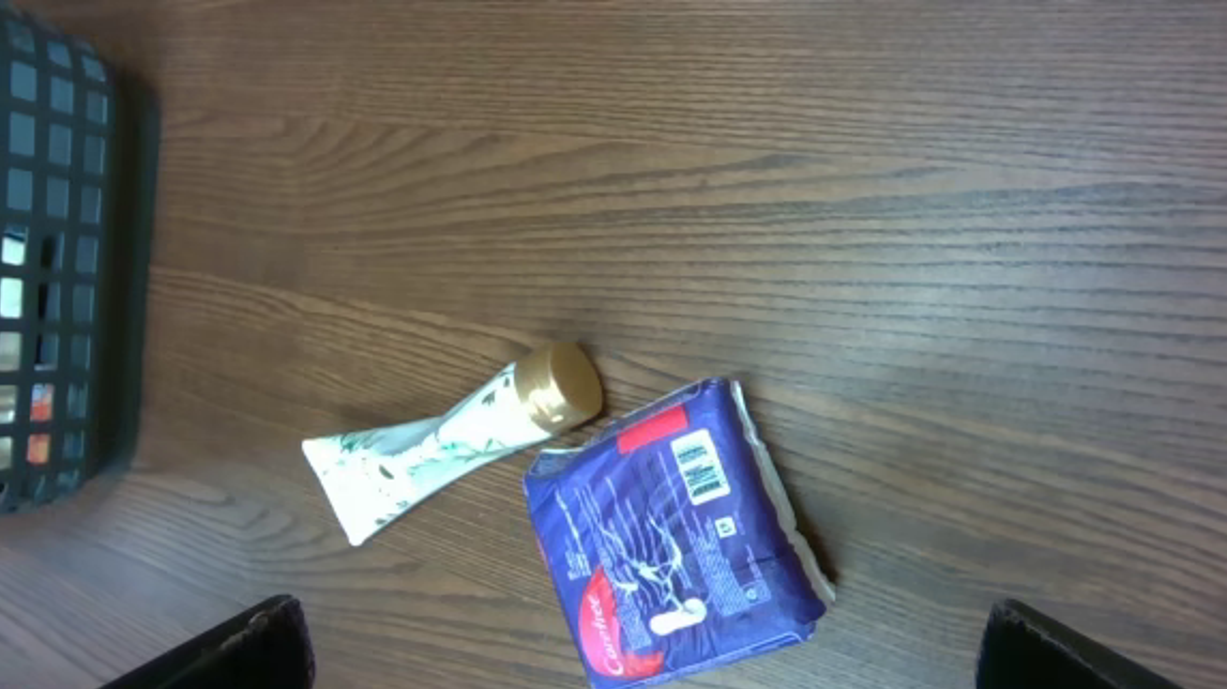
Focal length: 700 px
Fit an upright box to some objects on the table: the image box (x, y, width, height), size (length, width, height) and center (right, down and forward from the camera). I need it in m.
- white tube with gold cap: [302, 342, 300, 204]; [0.207, 0.068, 0.053]; [-0.096, 0.063, 0.419] m

